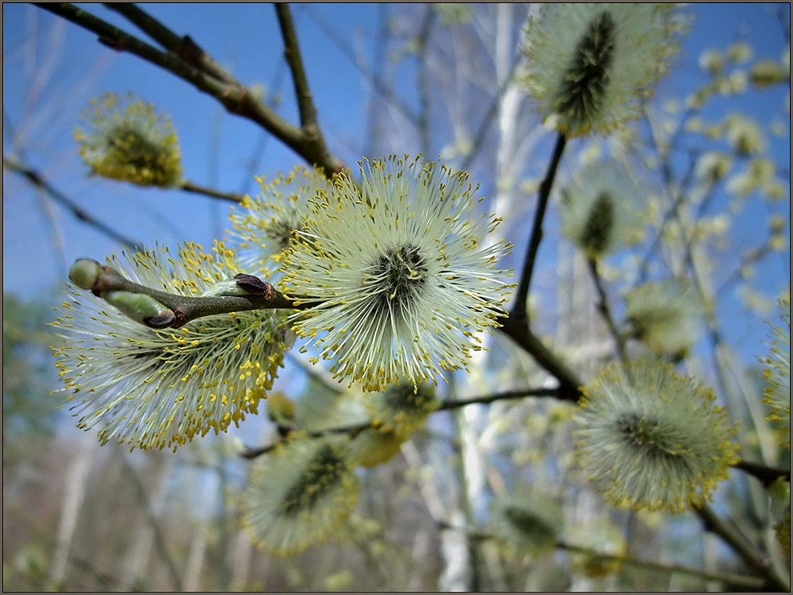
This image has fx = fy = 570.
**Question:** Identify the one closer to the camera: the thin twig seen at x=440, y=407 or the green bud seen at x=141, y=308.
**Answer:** green bud

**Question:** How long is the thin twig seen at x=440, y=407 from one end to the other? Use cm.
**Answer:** 5.7

